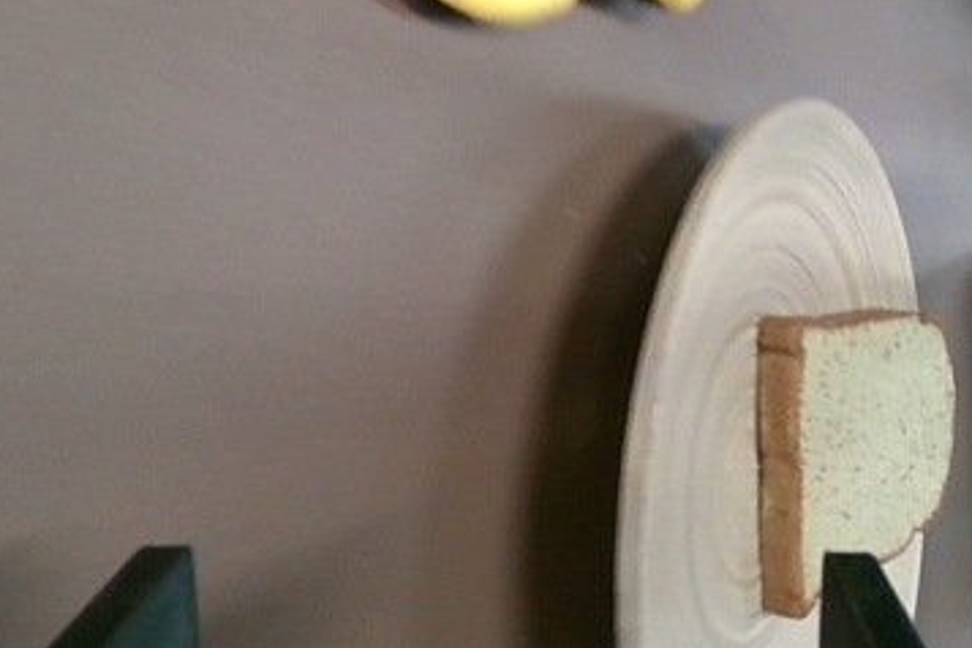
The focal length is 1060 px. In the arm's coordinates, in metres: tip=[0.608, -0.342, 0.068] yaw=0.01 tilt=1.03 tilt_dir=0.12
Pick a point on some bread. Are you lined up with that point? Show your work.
Bread: at (872, 447)
Spot straight below the gripper: (198, 502)
Gap right in the picture ~ 0.273 m
Gap up in the picture ~ -0.044 m, ignoring height (the point only appears above the landing spot because of the viewpoint)
Picture right, in the arm's axes = (cos(yaw), sin(yaw)) = (cos(0.01), sin(0.01)) = (1.000, 0.010)
Picture up, in the arm's axes = (-sin(yaw), cos(yaw)) = (-0.010, 1.000)
Move = gap right * picture right + gap up * picture up = 0.273 * (1.000, 0.010) + (-0.044) * (-0.010, 1.000) = (0.273, -0.041) m
Goal = tip + move = (0.608, -0.342) + (0.273, -0.041) = (0.881, -0.383) m
Distance to move = sqrt(0.273**2 + (-0.041)**2) = 0.276 m
Lined up (within 0.02 m)? 0.276 >= 0.02, so no
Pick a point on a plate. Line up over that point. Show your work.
Plate: at (722, 407)
Spot straight below the gripper: (198, 502)
Gap right in the picture ~ 0.197 m
Gap up in the picture ~ -0.016 m, ignoring height (the point only appears above the landing spot because of the viewpoint)
Picture right, in the arm's axes = (cos(yaw), sin(yaw)) = (cos(0.01), sin(0.01)) = (1.000, 0.010)
Picture up, in the arm's axes = (-sin(yaw), cos(yaw)) = (-0.010, 1.000)
Move = gap right * picture right + gap up * picture up = 0.197 * (1.000, 0.010) + (-0.016) * (-0.010, 1.000) = (0.197, -0.014) m
Goal = tip + move = (0.608, -0.342) + (0.197, -0.014) = (0.805, -0.356) m
Distance to move = sqrt(0.197**2 + (-0.014)**2) = 0.197 m
Lined up before moving (within 0.02 m)? 0.197 >= 0.02, so no
